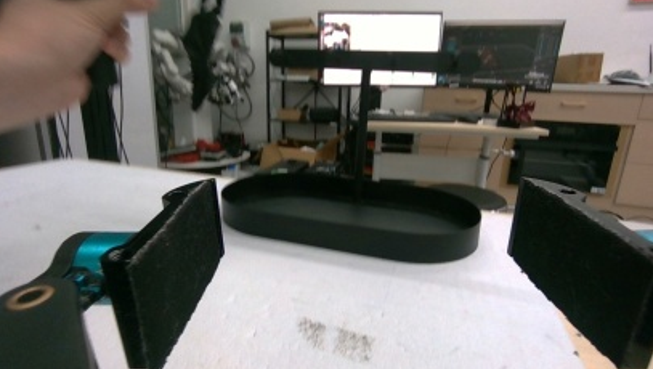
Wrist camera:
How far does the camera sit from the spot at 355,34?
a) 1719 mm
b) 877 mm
a
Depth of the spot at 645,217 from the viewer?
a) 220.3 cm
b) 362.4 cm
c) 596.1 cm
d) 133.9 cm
a
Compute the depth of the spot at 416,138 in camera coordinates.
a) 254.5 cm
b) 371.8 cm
a
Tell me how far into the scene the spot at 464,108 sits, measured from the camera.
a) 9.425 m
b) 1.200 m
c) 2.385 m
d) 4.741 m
c
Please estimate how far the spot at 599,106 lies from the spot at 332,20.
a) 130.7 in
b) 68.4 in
b
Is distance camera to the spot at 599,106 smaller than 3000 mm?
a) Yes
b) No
a
